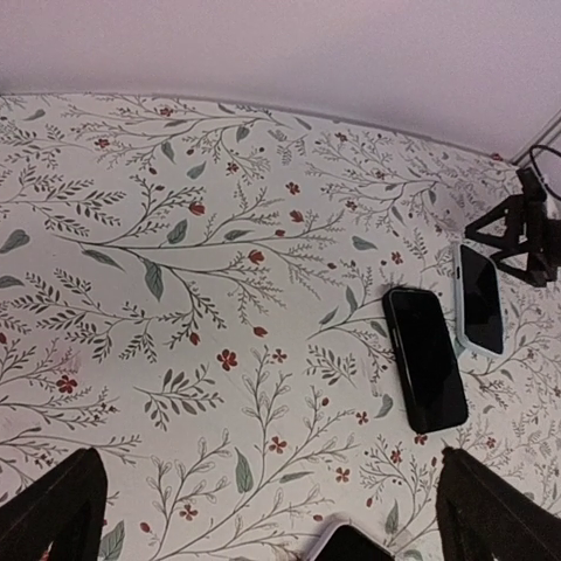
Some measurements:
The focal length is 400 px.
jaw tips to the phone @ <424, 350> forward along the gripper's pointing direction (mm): 243
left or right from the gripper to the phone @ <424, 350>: right
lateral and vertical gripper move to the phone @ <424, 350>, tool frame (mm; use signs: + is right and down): (154, 141)
